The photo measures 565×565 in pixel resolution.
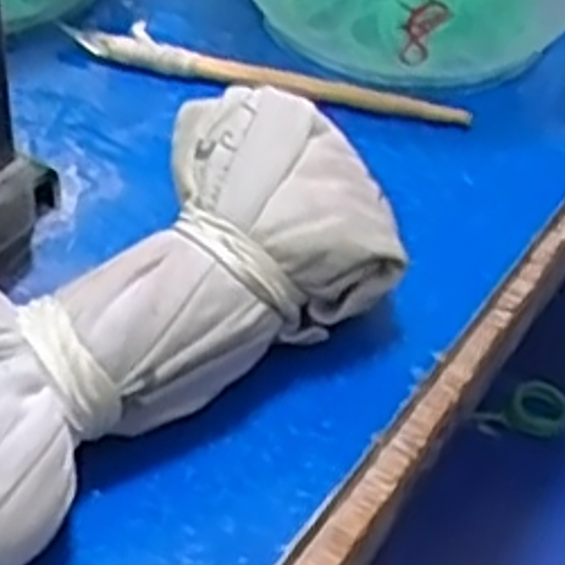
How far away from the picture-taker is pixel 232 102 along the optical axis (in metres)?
0.28

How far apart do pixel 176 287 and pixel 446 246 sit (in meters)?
0.09

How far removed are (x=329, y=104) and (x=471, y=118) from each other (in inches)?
1.58

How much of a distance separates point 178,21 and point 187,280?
152 millimetres

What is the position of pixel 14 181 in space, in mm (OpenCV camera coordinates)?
(-65, -24, 301)

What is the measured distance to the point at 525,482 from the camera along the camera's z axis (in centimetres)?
43.9

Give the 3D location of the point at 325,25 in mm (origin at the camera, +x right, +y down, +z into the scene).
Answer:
(12, -73, 355)

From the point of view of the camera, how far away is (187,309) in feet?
0.81

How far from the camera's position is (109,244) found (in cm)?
30.9

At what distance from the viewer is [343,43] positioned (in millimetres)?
354

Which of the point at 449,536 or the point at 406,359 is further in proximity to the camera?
the point at 449,536

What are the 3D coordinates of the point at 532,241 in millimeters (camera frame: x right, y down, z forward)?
(64, -10, 323)

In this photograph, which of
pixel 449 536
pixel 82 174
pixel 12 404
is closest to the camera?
pixel 12 404

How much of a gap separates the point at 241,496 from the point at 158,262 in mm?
51

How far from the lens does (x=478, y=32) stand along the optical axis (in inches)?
13.68

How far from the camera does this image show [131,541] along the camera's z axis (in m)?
0.25

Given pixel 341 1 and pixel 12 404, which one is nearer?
pixel 12 404

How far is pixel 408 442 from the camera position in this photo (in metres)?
0.28

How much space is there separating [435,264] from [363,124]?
0.186ft

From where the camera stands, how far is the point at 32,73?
356 mm

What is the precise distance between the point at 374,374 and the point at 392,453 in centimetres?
2.1

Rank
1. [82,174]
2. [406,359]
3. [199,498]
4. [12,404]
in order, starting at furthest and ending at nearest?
[82,174] > [406,359] > [199,498] > [12,404]

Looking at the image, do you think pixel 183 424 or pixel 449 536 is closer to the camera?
pixel 183 424
